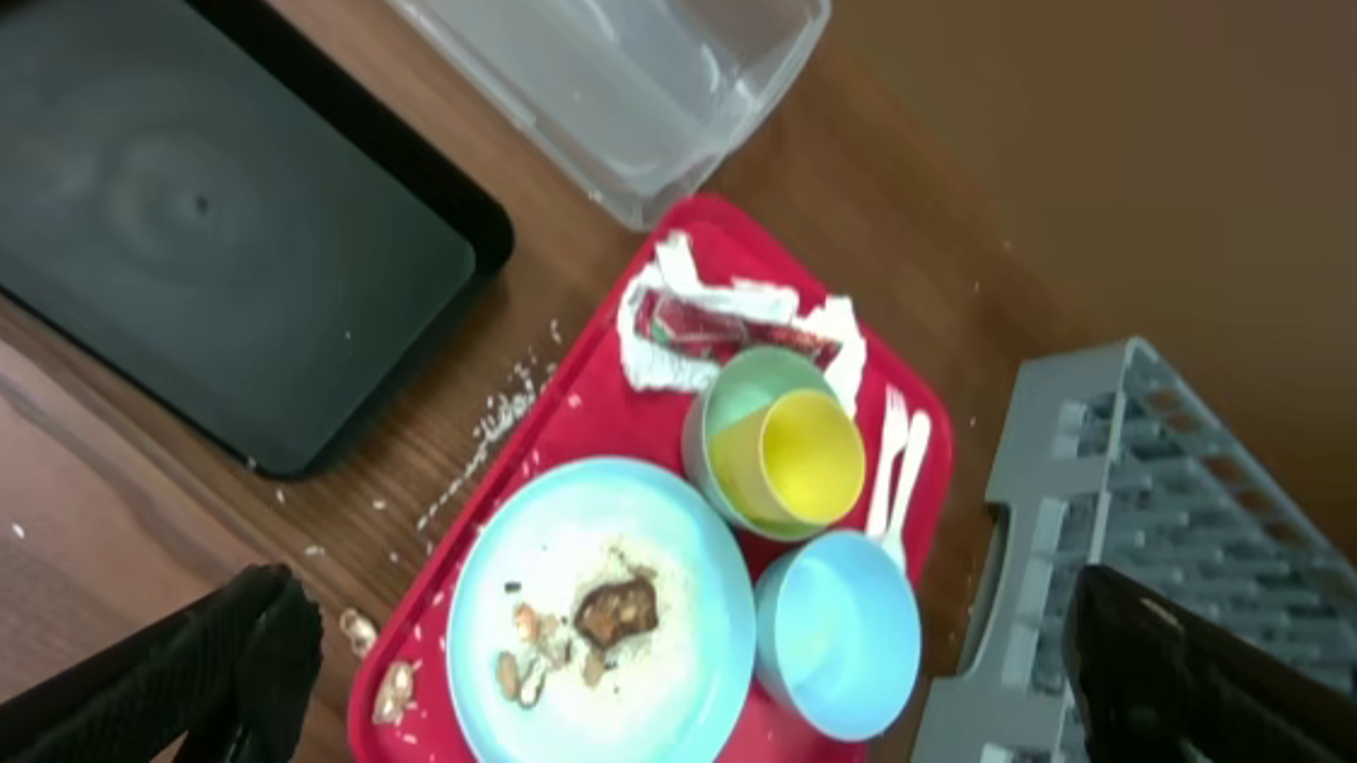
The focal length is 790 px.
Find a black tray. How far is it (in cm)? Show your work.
Location: (177, 184)
Opposite edges: (36, 315), (288, 25)
Size in pixels = √((288 - 36)² + (315 - 25)²) = 384 px
True size ≈ 18.2 cm
Distance = focal length · true size / size in pixels = 790 · 18.2 / 384 = 37.4 cm
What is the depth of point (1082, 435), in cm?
61.0
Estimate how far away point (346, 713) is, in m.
0.363
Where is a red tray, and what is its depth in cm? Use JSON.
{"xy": [735, 252], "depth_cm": 56.9}
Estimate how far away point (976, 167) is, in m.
0.738
